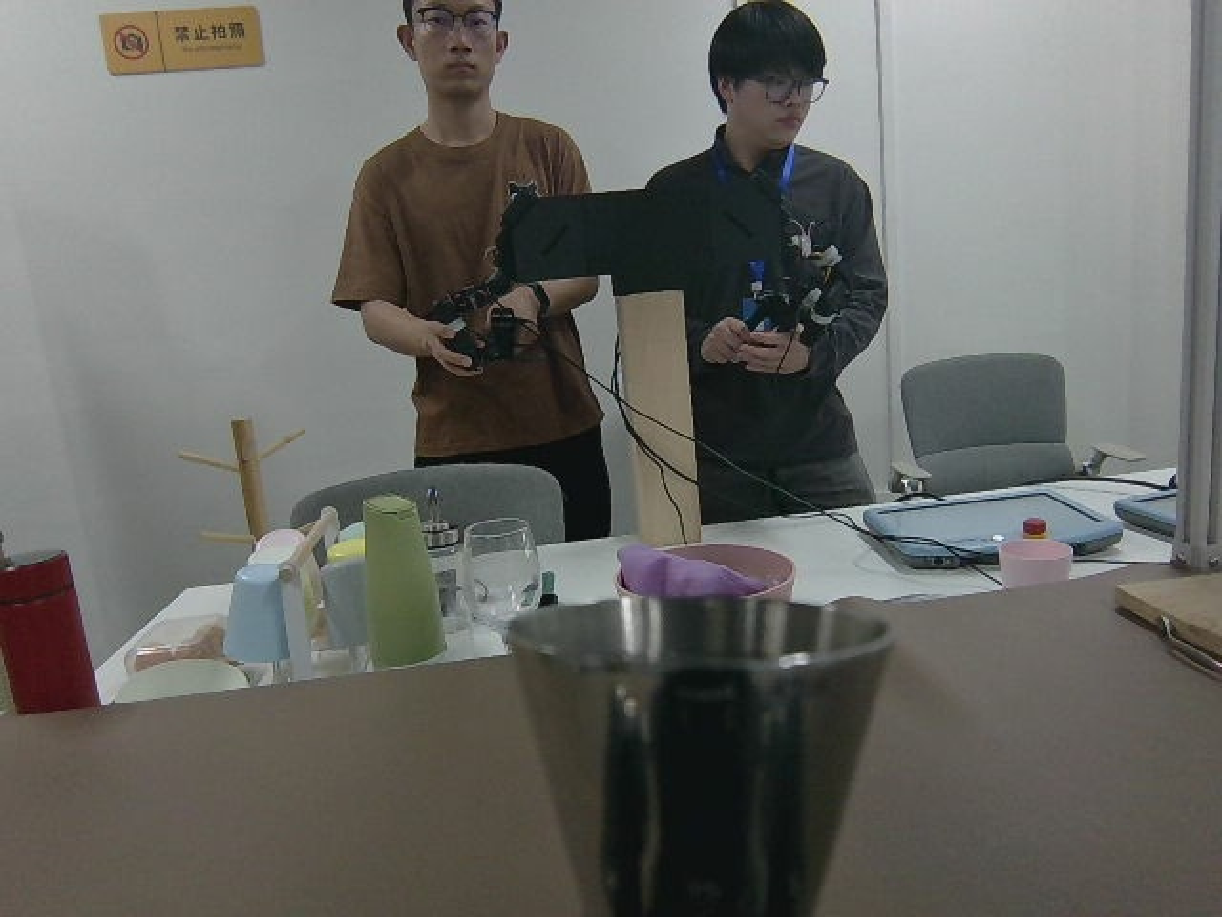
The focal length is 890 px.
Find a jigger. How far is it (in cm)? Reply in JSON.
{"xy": [697, 721], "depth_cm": 19.3}
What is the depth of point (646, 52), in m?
2.503
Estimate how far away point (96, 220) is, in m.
2.372
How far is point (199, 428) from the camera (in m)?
2.505
